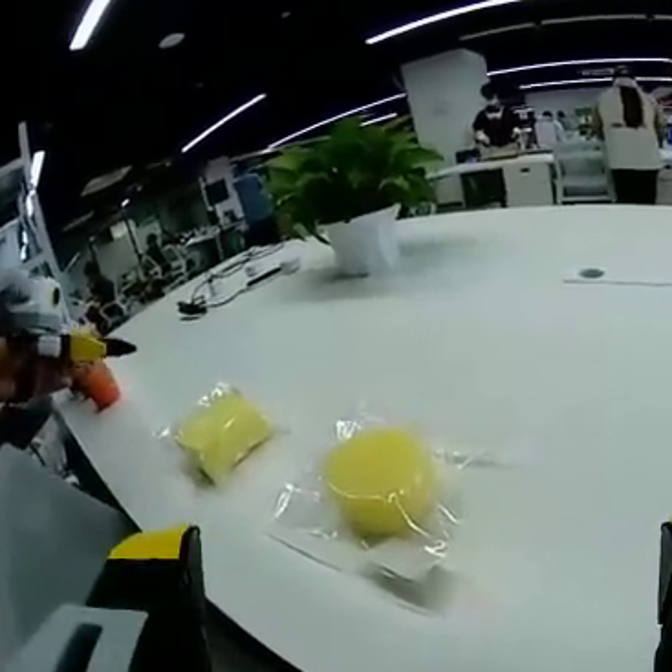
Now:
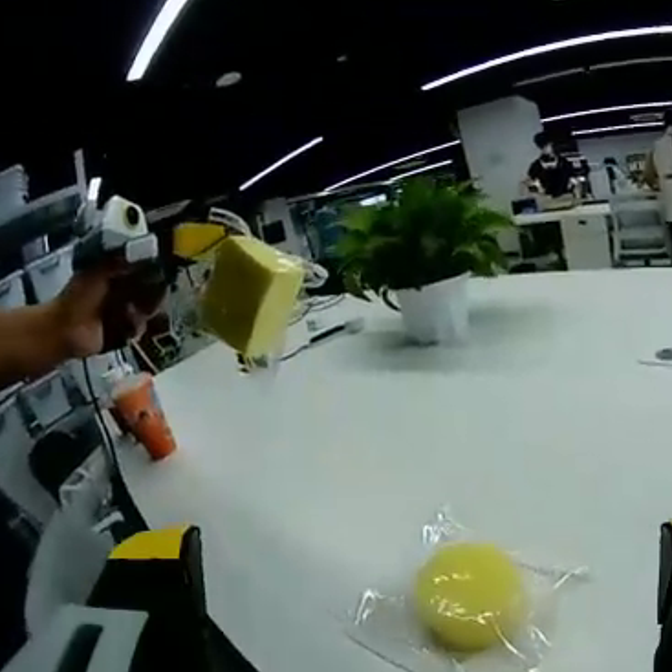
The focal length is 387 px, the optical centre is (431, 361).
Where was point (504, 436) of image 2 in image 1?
[423, 346]
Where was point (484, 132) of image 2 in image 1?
[429, 85]
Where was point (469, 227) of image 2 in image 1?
[397, 162]
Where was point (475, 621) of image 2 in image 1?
[379, 501]
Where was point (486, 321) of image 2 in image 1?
[418, 254]
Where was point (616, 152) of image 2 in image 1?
[565, 106]
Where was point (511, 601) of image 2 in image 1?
[415, 479]
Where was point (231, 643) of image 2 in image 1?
hidden
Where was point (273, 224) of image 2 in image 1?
[216, 183]
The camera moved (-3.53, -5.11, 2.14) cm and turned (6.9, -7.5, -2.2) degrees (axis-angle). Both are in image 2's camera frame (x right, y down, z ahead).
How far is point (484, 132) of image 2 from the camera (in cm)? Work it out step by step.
Same point in image 1: (429, 85)
Lens distortion: too large to triangulate
Depth ≈ 511.6 cm
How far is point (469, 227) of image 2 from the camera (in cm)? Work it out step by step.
Same point in image 1: (397, 162)
Lens distortion: too large to triangulate
Depth ≈ 70.3 cm
